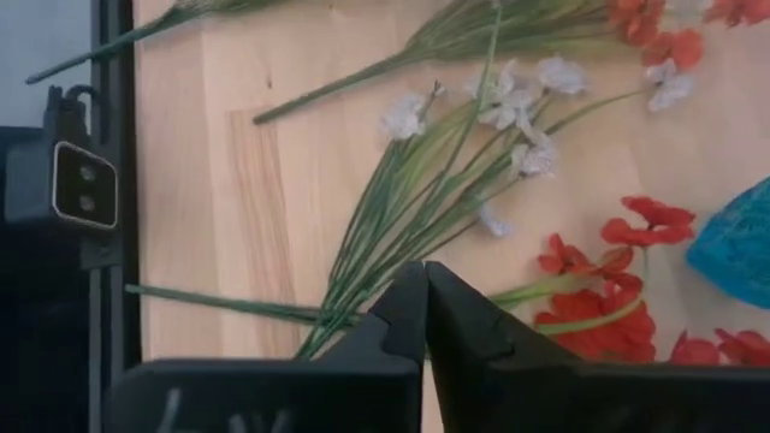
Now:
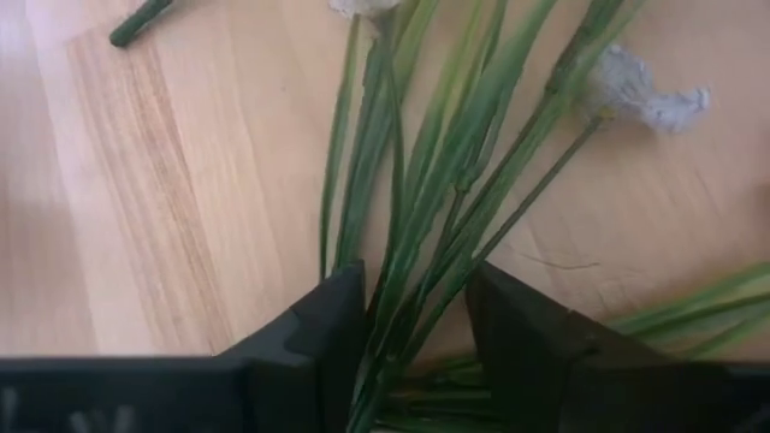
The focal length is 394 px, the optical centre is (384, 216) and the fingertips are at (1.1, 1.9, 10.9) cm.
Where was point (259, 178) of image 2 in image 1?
[320, 212]
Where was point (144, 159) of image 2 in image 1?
[260, 188]
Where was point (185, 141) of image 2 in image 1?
[285, 184]
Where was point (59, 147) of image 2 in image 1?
[211, 169]
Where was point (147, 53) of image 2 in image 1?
[270, 132]
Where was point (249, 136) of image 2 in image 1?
[319, 189]
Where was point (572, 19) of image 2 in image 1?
[476, 174]
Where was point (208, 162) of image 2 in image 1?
[295, 198]
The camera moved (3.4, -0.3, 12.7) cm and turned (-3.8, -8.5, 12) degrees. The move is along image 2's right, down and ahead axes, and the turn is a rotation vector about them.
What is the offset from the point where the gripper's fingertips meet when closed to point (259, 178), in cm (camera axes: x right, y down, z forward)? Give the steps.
Match in image 1: (320, 212)
Lens distortion: small
Corrected for the turn = (320, 212) rotated by (3.8, 8.5, -12) degrees = (376, 193)
Parallax in x = 376 - 259 = 117 px
Pixels from centre = 376 - 384 = -8 px
Depth = (focal length * move right - pixels from centre * move ahead) / parallax = (394 * 3.4 - (-8) * 12.7) / 117 = (1339.6 - (-101.6)) / 117 = 1441.2 / 117 = 12.3 cm
Right of the camera = (x - centre x) * depth / focal length = (259 - 384) * 12.3 / 394 = -3.9 cm
Down from the camera = (y - centre y) * depth / focal length = (178 - 216) * 12.3 / 394 = -1.2 cm
Offset = (right, down, depth) - fingertips = (-3.9, -1.2, 12.3) - (1.1, 1.9, 10.9) = (-5.0, -3.1, 1.4) cm
Is that point where the fingertips would close? no
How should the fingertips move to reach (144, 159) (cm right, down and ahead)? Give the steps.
Match in image 1: (260, 188)
Lens distortion: small
Corrected for the turn = (260, 188) rotated by (3.8, 8.5, -12) degrees = (315, 183)
Parallax in x = 315 - 144 = 171 px
Pixels from centre = 315 - 384 = -69 px
Depth = (focal length * move right - pixels from centre * move ahead) / parallax = (394 * 3.4 - (-69) * 12.7) / 171 = (1339.6 - (-876.3)) / 171 = 2215.9 / 171 = 13.0 cm
Right of the camera = (x - centre x) * depth / focal length = (144 - 384) * 13.0 / 394 = -7.9 cm
Down from the camera = (y - centre y) * depth / focal length = (159 - 216) * 13.0 / 394 = -1.9 cm
Offset = (right, down, depth) - fingertips = (-7.9, -1.9, 13.0) - (1.1, 1.9, 10.9) = (-9.0, -3.8, 2.1) cm
Is that point where the fingertips would close? no
